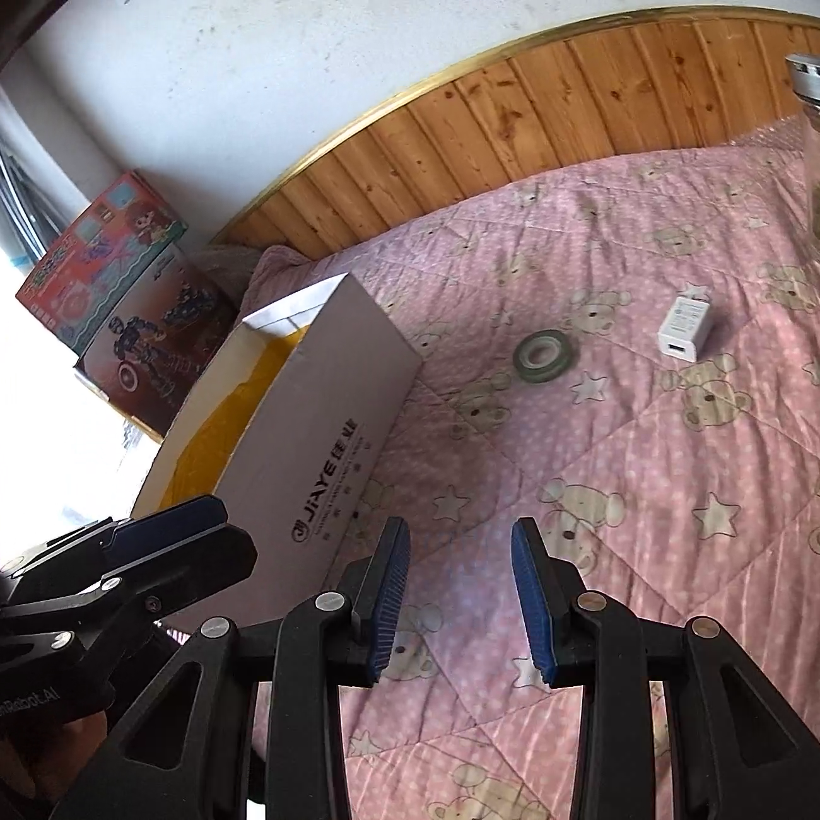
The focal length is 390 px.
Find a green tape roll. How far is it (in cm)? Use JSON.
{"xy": [545, 355], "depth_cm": 29.9}
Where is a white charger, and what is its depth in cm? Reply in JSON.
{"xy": [687, 327], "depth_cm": 22.5}
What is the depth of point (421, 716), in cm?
18.6
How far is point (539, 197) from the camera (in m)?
0.47
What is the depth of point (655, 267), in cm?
29.3
